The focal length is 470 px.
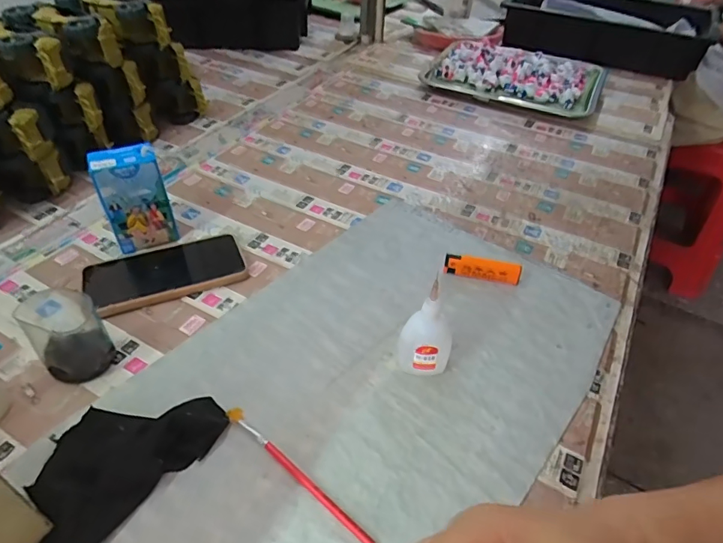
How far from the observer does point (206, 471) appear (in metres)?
0.351

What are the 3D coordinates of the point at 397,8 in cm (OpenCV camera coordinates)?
(9.7, -70.7, 126.9)

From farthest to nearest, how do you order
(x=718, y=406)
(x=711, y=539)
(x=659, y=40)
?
1. (x=718, y=406)
2. (x=659, y=40)
3. (x=711, y=539)

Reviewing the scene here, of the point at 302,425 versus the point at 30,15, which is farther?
the point at 30,15

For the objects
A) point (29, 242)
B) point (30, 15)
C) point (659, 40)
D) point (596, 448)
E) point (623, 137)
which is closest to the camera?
point (596, 448)

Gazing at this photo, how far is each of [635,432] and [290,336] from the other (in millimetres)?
1074

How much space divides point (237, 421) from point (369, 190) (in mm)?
366

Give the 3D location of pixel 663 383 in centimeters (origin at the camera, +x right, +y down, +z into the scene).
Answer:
(78.4, 29.1, 122.3)

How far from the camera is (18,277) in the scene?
49.8 centimetres

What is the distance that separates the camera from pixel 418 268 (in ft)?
1.710

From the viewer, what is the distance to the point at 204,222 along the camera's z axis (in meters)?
0.579

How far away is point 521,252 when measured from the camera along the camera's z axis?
54.7 cm

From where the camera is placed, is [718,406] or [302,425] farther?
[718,406]

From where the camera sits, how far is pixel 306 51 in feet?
3.188

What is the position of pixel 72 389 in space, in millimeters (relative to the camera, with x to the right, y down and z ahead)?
(-246, 100, 402)

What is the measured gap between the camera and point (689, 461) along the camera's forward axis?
1147 millimetres

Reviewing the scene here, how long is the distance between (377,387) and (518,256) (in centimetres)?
24.5

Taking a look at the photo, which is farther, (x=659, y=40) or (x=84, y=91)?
(x=659, y=40)

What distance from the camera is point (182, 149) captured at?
2.283 feet

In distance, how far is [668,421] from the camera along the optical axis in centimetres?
117.7

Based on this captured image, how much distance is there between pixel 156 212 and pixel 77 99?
0.202 meters

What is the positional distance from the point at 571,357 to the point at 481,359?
0.082 metres

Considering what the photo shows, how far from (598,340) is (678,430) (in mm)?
979
